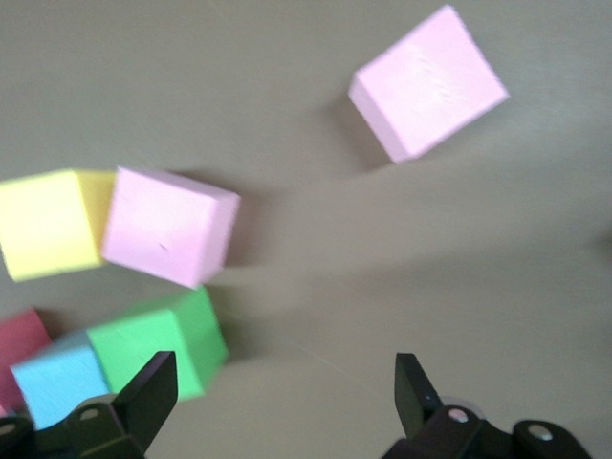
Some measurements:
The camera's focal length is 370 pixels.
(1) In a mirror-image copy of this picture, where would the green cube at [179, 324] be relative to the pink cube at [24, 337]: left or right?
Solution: left
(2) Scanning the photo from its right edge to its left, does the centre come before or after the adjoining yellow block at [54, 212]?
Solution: before
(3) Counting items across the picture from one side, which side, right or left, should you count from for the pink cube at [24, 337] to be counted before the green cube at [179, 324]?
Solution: left
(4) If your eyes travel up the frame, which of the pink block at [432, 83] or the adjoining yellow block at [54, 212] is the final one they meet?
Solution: the pink block
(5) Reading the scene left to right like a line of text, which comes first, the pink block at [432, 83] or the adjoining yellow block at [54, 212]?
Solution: the adjoining yellow block
